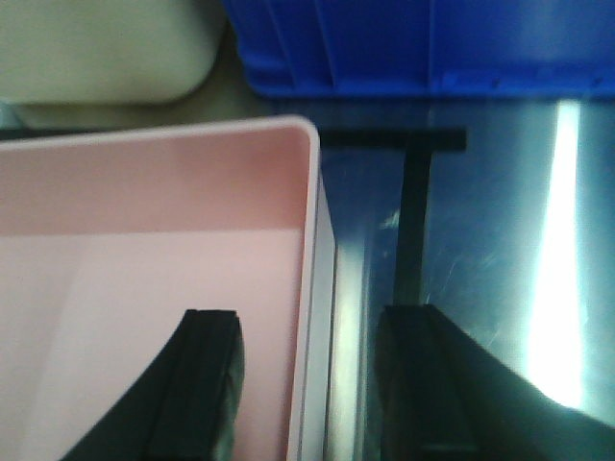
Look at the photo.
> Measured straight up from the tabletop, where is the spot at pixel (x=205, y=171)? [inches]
2.9
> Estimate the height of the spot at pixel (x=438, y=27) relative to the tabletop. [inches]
2.3
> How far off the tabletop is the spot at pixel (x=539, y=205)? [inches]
0.0
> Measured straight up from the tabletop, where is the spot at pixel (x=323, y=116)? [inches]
0.0
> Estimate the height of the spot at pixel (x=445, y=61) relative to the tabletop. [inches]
1.1
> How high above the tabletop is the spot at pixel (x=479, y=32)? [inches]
2.1
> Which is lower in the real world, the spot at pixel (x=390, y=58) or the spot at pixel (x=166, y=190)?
spot at pixel (x=390, y=58)
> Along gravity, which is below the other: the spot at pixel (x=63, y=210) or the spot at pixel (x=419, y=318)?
spot at pixel (x=63, y=210)
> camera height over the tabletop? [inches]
11.1
